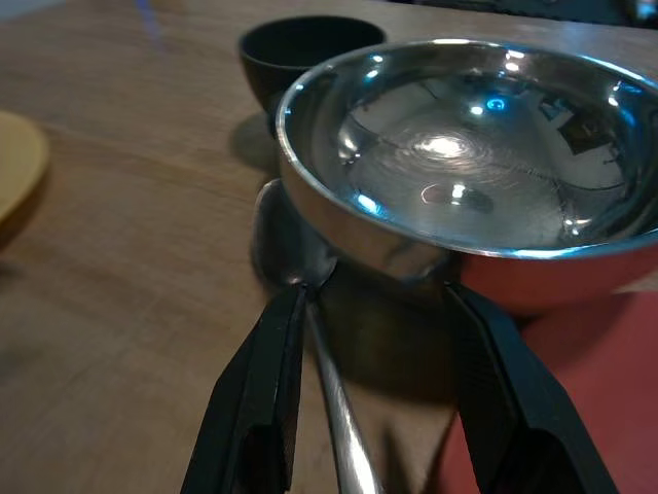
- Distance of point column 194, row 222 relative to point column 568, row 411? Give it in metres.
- 0.185 metres
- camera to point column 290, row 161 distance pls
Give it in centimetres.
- 13.9 centimetres
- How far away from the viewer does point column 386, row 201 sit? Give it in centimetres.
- 19.6 centimetres
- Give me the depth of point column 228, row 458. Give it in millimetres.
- 60 millimetres
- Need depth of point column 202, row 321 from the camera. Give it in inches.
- 6.7 inches
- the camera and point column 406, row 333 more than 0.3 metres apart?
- No
